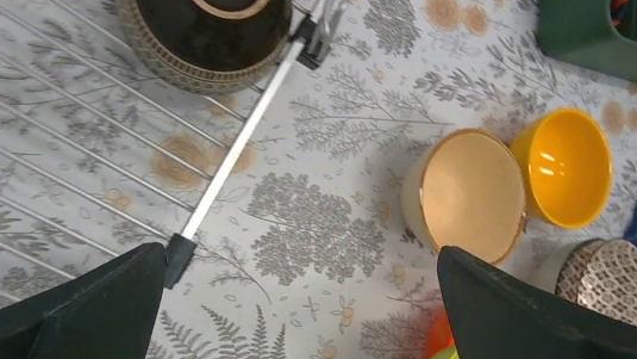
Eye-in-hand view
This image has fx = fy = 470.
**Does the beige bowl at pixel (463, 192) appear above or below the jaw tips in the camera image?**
The beige bowl at pixel (463, 192) appears above the jaw tips in the camera image.

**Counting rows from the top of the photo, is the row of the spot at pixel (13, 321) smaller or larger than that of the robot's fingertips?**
The row number is larger for the spot at pixel (13, 321).

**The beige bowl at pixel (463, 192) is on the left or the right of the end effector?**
right

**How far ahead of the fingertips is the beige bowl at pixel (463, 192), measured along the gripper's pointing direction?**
The beige bowl at pixel (463, 192) is 200 millimeters ahead.

